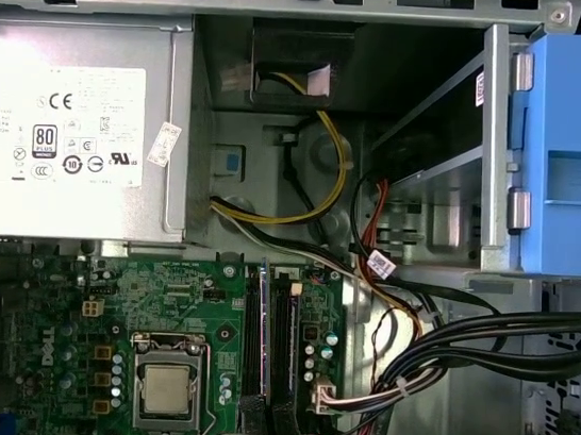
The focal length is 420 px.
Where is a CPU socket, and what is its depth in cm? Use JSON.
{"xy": [169, 360], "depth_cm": 28.4}
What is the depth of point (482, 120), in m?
0.16
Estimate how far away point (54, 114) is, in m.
0.15
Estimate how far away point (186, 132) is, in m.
0.15
